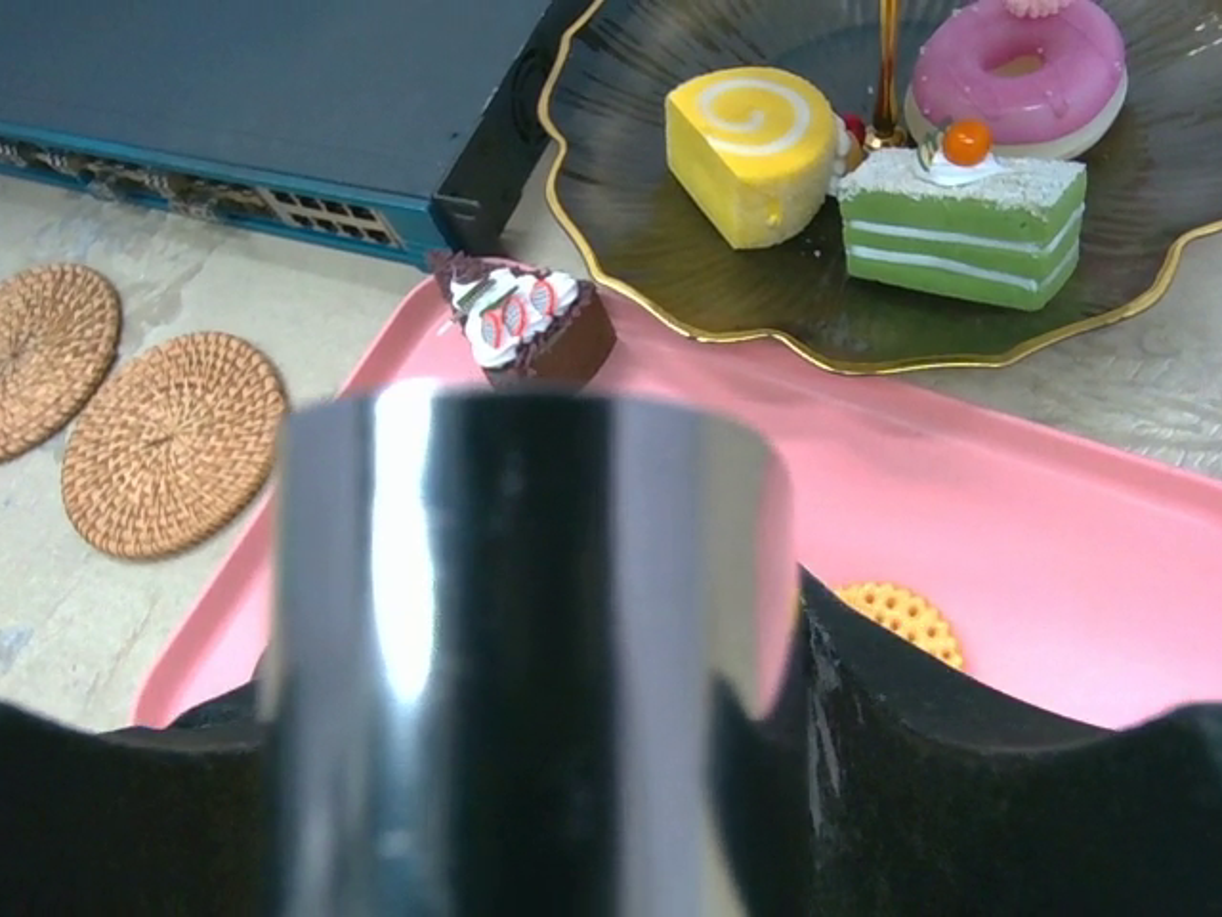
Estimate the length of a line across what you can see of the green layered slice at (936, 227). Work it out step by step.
Actual span ≈ 6.7 cm
Edge pixels: (842, 221), (1077, 238)
Span in pixels = √((1077 - 842)² + (238 - 221)²) = 236 px
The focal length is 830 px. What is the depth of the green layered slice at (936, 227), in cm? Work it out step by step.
Depth = focal length × actual span / span in pixels = 830 × 6.7 / 236 = 23.6 cm
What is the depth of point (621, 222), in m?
0.29
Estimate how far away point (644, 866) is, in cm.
6.6
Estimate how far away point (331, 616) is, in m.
0.07
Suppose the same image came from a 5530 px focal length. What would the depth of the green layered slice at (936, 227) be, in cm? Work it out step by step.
Depth = focal length × actual span / span in pixels = 5530 × 6.7 / 236 = 157.0 cm
